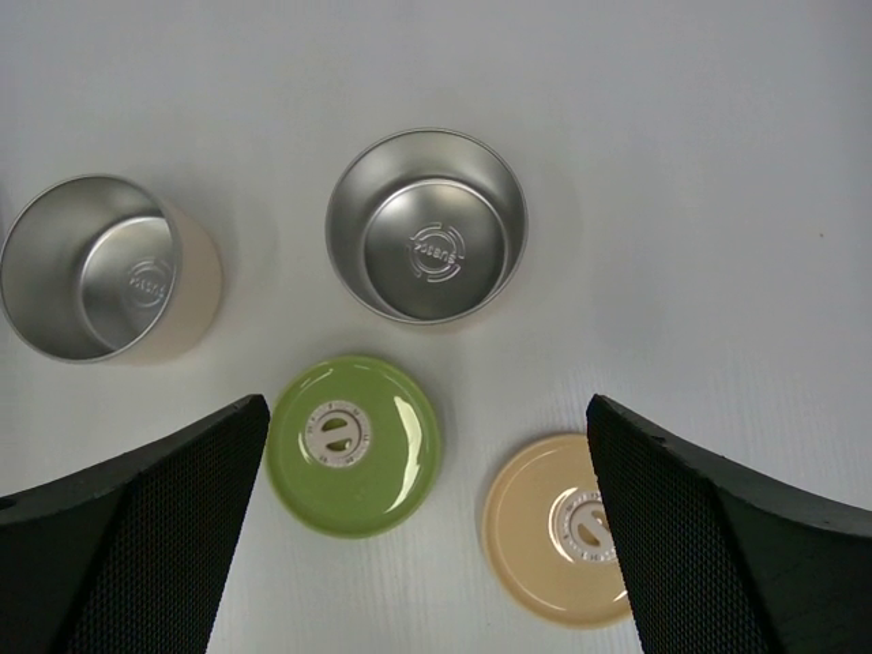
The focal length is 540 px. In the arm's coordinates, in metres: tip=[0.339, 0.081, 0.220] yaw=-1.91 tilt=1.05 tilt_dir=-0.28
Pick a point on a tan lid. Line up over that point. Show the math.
Tan lid: at (549, 545)
Where the gripper would land: (455, 415)
Offset right in the image ≈ 0.059 m
Offset up in the image ≈ -0.079 m
Image right, in the arm's axes = (cos(yaw), sin(yaw)) = (cos(-1.91), sin(-1.91)) = (-0.333, -0.943)
Image up, in the arm's axes = (-sin(yaw), cos(yaw)) = (0.943, -0.333)
Move = offset right × image right + offset up × image up = 0.059 × (-0.333, -0.943) + (-0.079) × (0.943, -0.333) = (-0.094, -0.029) m
Target = tip + move = (0.339, 0.081) + (-0.094, -0.029) = (0.245, 0.052) m
Distance to move = √((-0.094)² + (-0.029)²) = 0.098 m
Lined up already (within 0.02 m)? 0.098 ≥ 0.02, so no
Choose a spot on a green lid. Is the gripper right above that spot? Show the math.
Green lid: at (352, 446)
Where the gripper would land: (455, 415)
Offset right in the image ≈ -0.065 m
Offset up in the image ≈ -0.021 m
Image right, in the arm's axes = (cos(yaw), sin(yaw)) = (cos(-1.91), sin(-1.91)) = (-0.333, -0.943)
Image up, in the arm's axes = (-sin(yaw), cos(yaw)) = (0.943, -0.333)
Move = offset right × image right + offset up × image up = -0.065 × (-0.333, -0.943) + (-0.021) × (0.943, -0.333) = (0.002, 0.068) m
Target = tip + move = (0.339, 0.081) + (0.002, 0.068) = (0.341, 0.149) m
Distance to move = √(0.002² + 0.068²) = 0.068 m
Lined up (within 0.02 m)? 0.068 ≥ 0.02, so no
